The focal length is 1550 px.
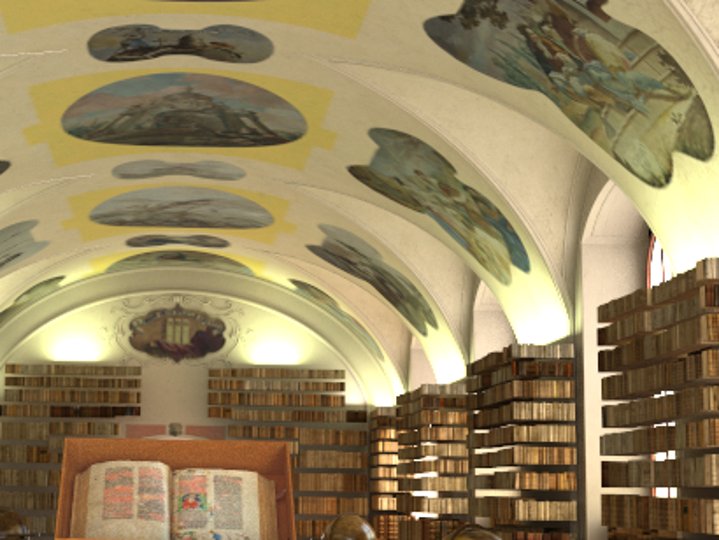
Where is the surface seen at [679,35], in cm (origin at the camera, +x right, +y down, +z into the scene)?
(286, -212, 1454)

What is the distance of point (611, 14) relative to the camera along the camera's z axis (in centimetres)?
1512

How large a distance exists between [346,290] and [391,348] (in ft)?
6.50

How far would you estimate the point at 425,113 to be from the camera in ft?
69.3

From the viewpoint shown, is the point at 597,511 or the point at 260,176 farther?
the point at 260,176

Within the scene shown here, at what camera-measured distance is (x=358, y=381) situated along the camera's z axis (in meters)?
39.5

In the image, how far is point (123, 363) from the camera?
3888 cm

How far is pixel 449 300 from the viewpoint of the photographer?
98.5 ft

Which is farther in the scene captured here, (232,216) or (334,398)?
(334,398)

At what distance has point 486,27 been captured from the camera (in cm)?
1708

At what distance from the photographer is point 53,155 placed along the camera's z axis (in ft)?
82.9

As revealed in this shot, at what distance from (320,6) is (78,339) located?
22.3m

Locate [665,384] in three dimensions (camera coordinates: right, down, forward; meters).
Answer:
(2.91, 1.10, 15.41)

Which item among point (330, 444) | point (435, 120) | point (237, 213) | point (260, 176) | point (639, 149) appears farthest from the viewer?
point (330, 444)

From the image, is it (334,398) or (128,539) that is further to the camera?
(334,398)

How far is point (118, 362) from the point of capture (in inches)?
1531

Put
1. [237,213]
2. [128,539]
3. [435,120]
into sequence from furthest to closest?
[237,213] > [435,120] > [128,539]

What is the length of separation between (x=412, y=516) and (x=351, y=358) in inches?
184

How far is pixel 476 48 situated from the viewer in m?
17.8

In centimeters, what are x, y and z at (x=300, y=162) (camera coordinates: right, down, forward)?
(-99, -180, 2609)

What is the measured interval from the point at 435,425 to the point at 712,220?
54.9 feet

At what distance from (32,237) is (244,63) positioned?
11763mm

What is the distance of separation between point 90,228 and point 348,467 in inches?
384
